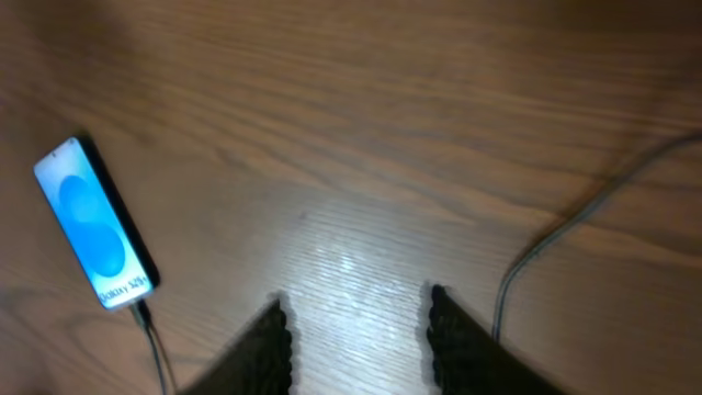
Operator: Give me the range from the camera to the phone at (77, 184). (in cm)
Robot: ~32.3 cm.
